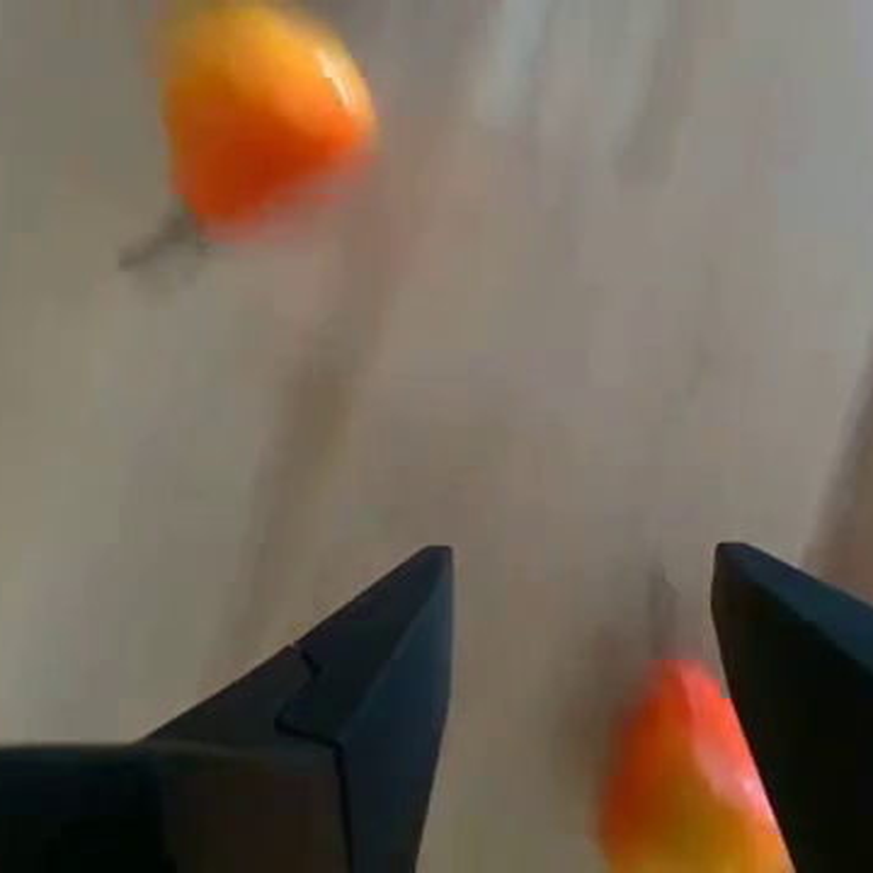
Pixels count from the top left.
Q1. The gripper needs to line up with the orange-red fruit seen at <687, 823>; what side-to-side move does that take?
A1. Right 1.5 cm

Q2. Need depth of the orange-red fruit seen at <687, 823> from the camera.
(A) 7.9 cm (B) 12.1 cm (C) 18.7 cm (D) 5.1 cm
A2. (B) 12.1 cm

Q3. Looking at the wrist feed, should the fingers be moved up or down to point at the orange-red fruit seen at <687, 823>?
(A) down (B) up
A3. (A) down

